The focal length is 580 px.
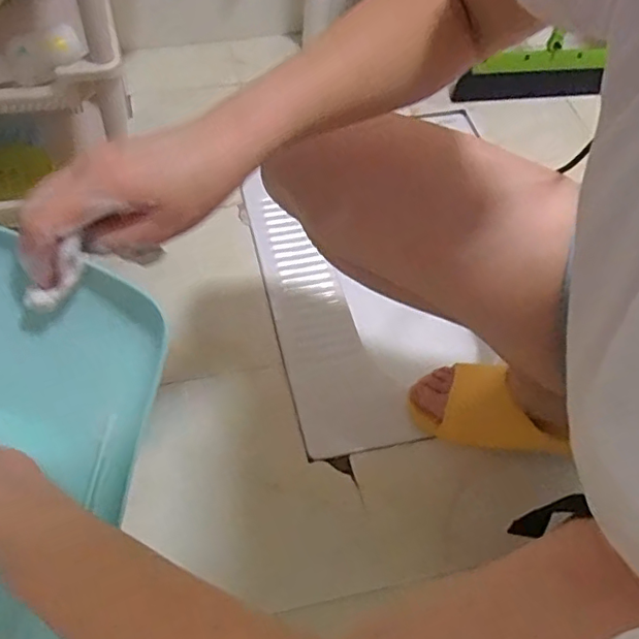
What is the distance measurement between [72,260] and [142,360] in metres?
0.080

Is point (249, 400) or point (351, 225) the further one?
point (249, 400)

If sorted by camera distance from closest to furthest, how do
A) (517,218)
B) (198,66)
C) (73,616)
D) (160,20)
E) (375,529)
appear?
(73,616)
(517,218)
(375,529)
(160,20)
(198,66)

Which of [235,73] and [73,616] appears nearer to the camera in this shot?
[73,616]

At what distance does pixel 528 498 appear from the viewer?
0.699 m

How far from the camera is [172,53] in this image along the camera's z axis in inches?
41.64

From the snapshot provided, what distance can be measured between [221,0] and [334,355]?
70.0cm

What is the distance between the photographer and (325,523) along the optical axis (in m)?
0.685

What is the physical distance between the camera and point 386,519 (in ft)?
2.273

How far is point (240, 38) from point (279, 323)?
63.0 centimetres

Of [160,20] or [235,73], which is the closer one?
[160,20]

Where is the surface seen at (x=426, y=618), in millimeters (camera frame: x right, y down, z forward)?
(66, 187, 365)

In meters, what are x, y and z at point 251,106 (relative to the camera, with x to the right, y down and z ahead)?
(-0.042, -0.127, 0.343)

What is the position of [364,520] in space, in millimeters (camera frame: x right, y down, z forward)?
(52, 240, 691)

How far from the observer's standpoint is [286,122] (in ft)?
1.141

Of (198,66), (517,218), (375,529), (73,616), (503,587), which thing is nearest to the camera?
(73,616)

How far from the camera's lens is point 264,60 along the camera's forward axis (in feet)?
3.739

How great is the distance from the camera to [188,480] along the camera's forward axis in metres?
0.677

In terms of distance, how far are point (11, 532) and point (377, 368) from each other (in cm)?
59.6

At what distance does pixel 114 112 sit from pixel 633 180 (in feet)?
3.093

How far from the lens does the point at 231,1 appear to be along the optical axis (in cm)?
104.8

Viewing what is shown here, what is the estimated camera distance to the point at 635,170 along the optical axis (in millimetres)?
267
